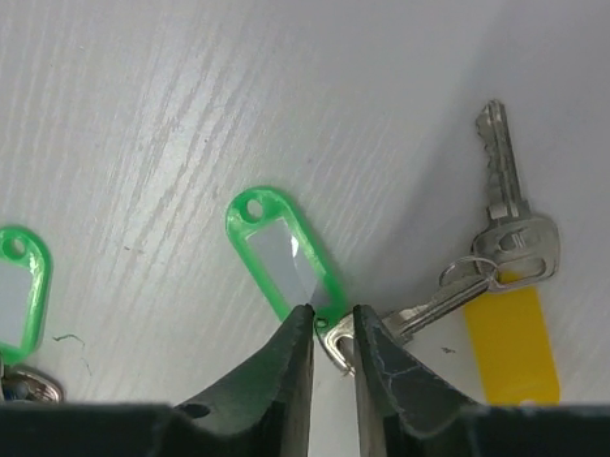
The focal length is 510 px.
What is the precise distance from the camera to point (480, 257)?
144 millimetres

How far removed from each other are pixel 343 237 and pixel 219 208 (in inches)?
1.49

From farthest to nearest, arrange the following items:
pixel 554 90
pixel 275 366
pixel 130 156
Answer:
pixel 130 156 → pixel 554 90 → pixel 275 366

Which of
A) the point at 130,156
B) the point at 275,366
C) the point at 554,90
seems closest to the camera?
the point at 275,366

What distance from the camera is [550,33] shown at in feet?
0.419

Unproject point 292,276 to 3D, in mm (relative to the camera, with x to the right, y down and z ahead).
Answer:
(-4, 15, 156)

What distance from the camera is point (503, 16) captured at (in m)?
0.129

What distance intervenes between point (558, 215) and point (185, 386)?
0.130m

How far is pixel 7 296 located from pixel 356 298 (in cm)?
11.6

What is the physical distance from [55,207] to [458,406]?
0.452ft

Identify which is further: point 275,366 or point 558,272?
point 558,272

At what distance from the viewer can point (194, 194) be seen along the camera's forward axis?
0.154 m

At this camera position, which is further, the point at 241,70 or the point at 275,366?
the point at 241,70

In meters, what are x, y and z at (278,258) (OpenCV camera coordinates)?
(-0.008, 0.009, 0.156)

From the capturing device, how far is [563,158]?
0.442 ft

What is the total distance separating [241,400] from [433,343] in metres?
0.092

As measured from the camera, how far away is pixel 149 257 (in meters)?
0.162

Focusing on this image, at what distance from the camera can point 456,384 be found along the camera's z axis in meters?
0.158

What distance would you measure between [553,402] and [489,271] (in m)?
0.047

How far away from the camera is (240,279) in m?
0.159

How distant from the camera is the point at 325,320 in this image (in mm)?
157

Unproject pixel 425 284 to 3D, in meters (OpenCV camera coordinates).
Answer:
(0.036, 0.017, 0.150)

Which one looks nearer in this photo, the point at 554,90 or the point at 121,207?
the point at 554,90
